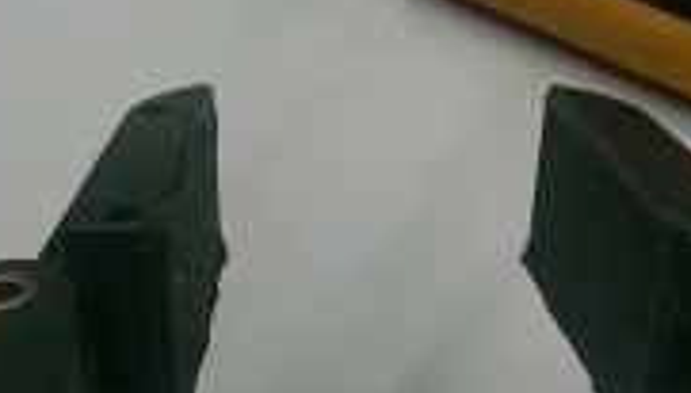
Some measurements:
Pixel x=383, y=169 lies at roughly 18 cm from the camera.
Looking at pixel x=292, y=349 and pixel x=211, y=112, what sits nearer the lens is pixel x=211, y=112.
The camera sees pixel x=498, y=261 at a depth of 17 cm.
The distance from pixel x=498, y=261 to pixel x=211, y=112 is 8 cm.
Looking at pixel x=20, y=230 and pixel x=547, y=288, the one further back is pixel x=20, y=230.
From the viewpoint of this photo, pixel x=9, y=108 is 18 cm away.
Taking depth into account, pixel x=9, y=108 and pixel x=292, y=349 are 9 cm apart.
